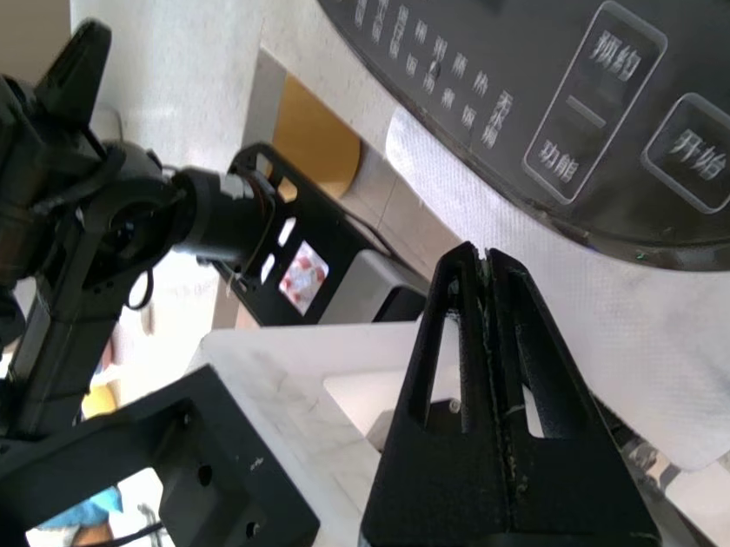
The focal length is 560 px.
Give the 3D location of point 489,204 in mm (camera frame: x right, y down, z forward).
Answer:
(84, -46, 373)

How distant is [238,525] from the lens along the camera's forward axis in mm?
220

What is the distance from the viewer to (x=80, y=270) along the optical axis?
1.587 ft

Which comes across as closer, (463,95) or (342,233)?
(463,95)

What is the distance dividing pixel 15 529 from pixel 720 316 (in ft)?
1.149

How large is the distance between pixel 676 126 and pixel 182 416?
21.7 centimetres

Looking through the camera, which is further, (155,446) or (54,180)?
(54,180)

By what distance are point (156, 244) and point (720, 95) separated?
0.480 meters

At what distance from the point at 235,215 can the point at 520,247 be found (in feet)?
0.969

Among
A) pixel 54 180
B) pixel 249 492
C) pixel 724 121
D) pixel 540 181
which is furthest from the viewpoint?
pixel 54 180

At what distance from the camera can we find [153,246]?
515mm

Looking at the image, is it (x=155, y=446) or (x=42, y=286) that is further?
(x=42, y=286)

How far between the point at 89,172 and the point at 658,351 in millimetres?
415

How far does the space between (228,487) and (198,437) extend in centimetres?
2.6

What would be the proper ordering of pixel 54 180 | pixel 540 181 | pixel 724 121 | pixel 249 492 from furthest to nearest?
1. pixel 54 180
2. pixel 249 492
3. pixel 540 181
4. pixel 724 121

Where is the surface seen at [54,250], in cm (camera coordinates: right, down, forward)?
(-24.6, -1.8, 47.8)

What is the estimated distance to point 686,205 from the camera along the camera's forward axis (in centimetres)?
11.9

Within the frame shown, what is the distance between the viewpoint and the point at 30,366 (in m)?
0.524

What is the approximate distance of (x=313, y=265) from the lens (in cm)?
54.8

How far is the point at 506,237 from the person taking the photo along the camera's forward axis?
0.374m

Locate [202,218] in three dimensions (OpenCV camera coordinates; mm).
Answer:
(-146, -50, 532)

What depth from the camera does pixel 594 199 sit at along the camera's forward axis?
13.7 centimetres

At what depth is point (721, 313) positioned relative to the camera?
0.290 meters
